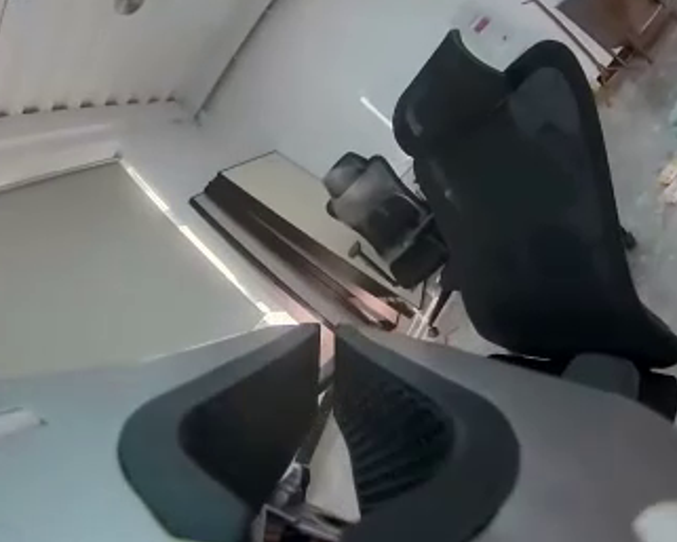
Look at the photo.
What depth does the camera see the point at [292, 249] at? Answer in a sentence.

In this image, the depth of the point at [292, 249] is roughly 2.47 metres.

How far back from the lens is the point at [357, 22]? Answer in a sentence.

From the viewpoint of this photo, the point at [357, 22] is 2.17 metres away.

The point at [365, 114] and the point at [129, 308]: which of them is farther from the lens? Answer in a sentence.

Between the point at [365, 114] and the point at [129, 308], the object deeper in the scene is the point at [365, 114].

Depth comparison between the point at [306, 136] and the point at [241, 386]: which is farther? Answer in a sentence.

Checking the point at [306, 136] against the point at [241, 386], the farther from the camera turns out to be the point at [306, 136].

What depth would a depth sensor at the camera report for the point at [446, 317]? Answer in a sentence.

In camera coordinates, the point at [446, 317] has a depth of 2.00 metres.

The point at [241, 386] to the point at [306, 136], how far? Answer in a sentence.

Measured in 3D, the distance from the point at [241, 386] to the point at [306, 136] is 3.08 metres.

